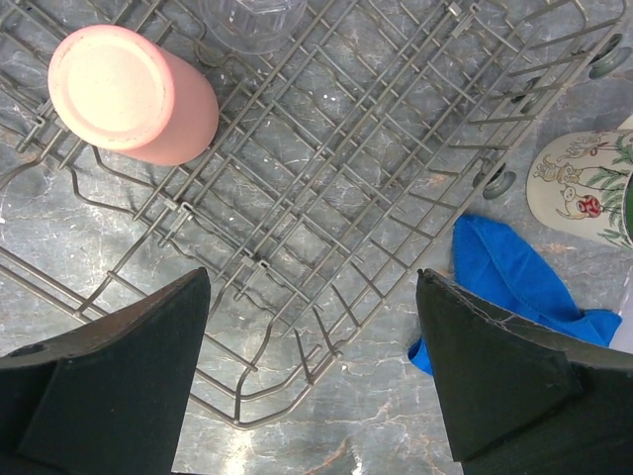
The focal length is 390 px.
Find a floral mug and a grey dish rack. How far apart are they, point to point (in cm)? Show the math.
Floral mug: at (579, 180), depth ≈ 33.2 cm
Grey dish rack: at (359, 134), depth ≈ 35.4 cm
Offset in the image plane ≈ 19.4 cm
Depth offset = 35.4 - 33.2 = 2.2 cm
Straight-line distance = sqrt(offset in the image plane^2 + depth offset^2) = sqrt(19.4^2 + 2.2^2) = 19.5 cm
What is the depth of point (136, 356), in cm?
9.0
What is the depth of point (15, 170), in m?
0.318
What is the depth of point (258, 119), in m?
0.332
